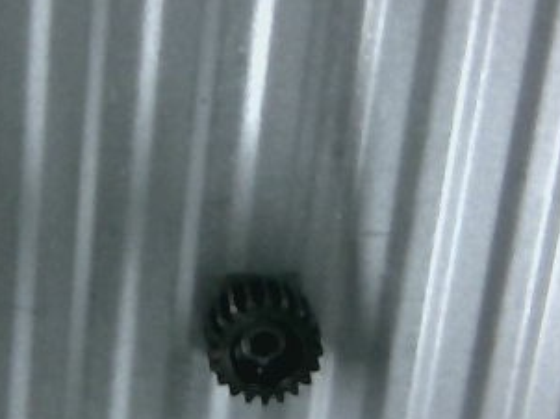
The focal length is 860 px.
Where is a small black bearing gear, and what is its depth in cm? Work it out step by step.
Position in the image: (260, 325)
Opposite edges: (263, 277), (263, 403)
Span in pixels = 403 - 277 = 126 px
Actual span: about 2.3 cm
Distance = focal length * actual span / span in pixels = 860 * 2.3 / 126 = 15.7 cm
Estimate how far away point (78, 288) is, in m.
0.17
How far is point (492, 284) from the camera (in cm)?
16.8
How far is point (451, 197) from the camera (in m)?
0.16
